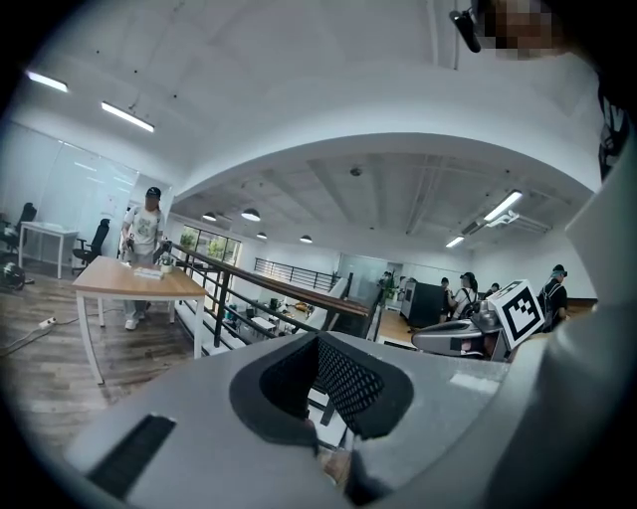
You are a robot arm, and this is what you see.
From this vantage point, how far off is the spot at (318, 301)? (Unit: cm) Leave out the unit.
89.2
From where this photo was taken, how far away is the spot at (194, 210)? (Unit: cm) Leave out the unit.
529.9
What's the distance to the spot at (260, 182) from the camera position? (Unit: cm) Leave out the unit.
436.9
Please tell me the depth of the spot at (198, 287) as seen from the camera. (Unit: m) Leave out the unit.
1.118
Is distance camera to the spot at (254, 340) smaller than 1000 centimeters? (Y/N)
Y.
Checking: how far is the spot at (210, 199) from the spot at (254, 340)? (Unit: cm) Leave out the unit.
636.6
